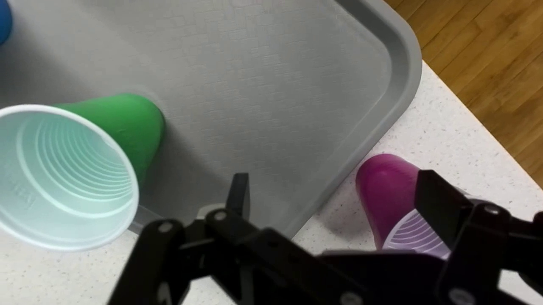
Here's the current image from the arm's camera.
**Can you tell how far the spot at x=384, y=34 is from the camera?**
roughly 263 millimetres

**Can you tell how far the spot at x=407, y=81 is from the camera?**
roughly 270 millimetres

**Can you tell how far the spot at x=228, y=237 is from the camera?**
roughly 99 millimetres

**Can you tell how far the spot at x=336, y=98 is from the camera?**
roughly 287 millimetres

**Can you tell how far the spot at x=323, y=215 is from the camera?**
roughly 336 millimetres

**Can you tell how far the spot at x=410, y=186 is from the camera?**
roughly 237 millimetres

